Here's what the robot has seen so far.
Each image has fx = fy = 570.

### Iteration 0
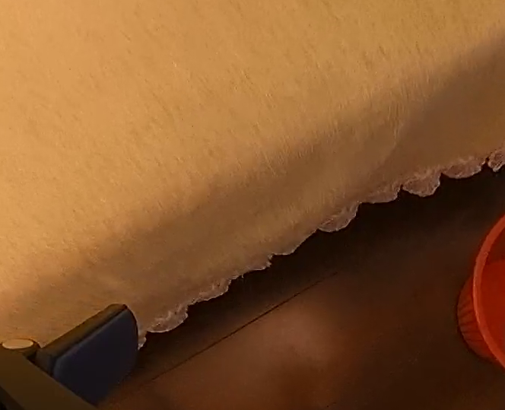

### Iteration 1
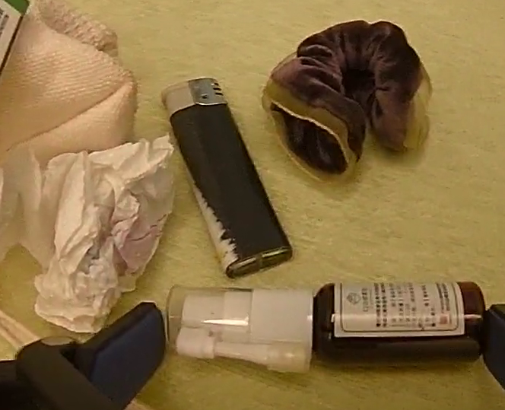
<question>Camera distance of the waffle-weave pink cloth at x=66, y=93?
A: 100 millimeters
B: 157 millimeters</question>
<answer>B</answer>
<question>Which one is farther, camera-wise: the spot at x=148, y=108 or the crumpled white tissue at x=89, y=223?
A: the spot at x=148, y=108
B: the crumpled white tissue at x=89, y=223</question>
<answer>A</answer>
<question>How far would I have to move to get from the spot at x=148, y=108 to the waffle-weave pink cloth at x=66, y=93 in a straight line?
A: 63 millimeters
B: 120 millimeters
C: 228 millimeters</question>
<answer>A</answer>
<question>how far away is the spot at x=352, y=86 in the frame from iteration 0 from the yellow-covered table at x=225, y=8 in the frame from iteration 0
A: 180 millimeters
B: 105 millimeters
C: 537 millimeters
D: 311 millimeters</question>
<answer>B</answer>
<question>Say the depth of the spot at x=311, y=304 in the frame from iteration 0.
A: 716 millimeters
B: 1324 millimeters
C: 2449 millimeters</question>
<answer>A</answer>
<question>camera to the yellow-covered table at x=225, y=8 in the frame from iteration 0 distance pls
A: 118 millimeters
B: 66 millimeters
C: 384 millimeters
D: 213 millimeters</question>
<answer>C</answer>
